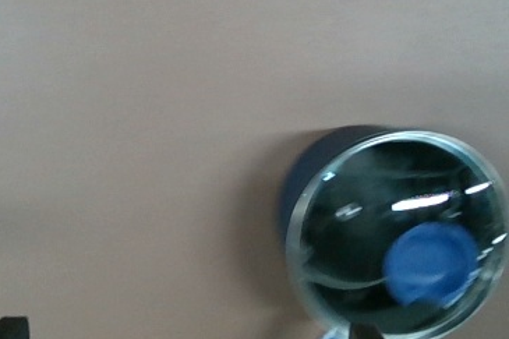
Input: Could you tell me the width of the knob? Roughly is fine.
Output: about 6 cm
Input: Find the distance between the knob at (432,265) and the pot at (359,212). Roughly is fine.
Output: about 9 cm
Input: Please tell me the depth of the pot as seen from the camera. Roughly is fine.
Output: about 44 cm
